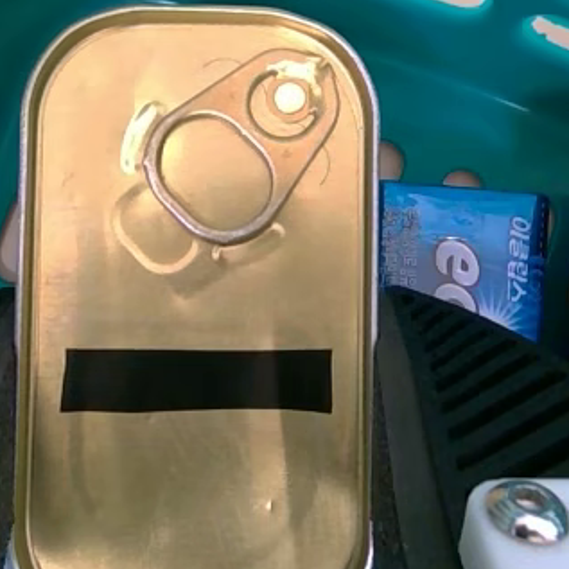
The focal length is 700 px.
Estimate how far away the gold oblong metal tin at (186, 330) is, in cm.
11.4
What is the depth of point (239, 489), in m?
0.111
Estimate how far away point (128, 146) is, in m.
0.116
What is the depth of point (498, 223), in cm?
14.0
